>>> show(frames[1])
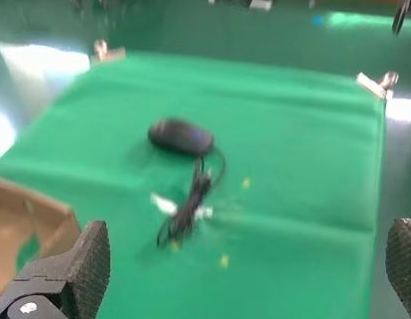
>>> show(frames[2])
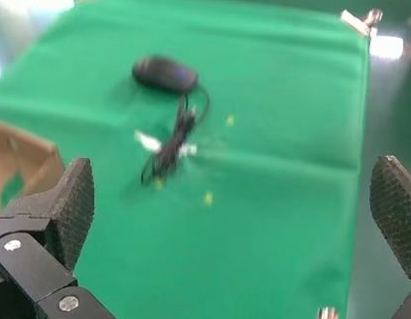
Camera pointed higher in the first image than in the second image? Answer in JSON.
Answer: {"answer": "yes"}
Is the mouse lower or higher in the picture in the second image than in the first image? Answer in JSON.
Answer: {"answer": "higher"}
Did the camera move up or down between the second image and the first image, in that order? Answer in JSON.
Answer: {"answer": "up"}
